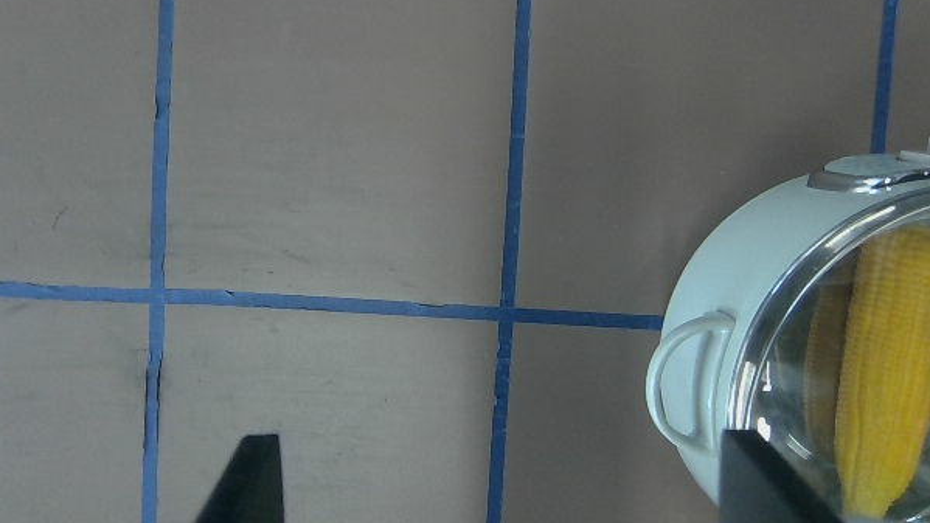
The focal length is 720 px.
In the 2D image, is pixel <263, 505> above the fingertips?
no
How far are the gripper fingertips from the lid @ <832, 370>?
about 37.1 centimeters
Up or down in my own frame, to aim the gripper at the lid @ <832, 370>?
down
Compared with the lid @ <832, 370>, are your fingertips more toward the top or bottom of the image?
bottom
